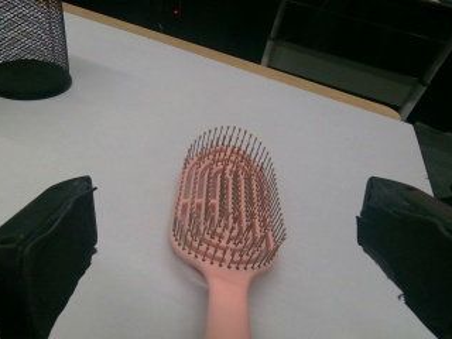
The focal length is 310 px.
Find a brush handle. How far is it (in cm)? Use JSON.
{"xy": [228, 315], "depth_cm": 14.3}
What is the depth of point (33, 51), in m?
0.278
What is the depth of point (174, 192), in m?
0.232
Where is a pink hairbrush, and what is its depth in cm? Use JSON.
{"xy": [228, 229], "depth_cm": 19.5}
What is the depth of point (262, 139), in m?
0.312
